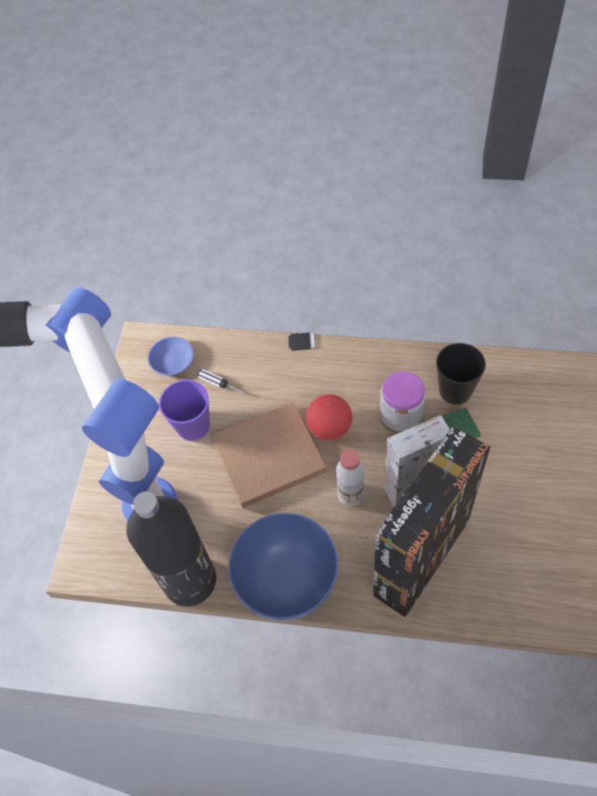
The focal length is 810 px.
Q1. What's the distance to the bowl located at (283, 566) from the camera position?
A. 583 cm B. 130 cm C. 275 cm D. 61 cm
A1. B

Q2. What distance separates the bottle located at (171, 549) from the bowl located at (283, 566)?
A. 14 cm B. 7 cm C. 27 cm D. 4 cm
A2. C

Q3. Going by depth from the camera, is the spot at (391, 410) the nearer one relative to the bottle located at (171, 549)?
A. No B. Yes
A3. A

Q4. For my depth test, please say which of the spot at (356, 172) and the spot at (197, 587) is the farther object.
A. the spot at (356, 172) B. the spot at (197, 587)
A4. A

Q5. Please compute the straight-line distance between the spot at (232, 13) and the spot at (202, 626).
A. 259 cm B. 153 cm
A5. A

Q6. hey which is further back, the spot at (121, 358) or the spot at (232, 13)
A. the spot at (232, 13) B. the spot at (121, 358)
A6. A

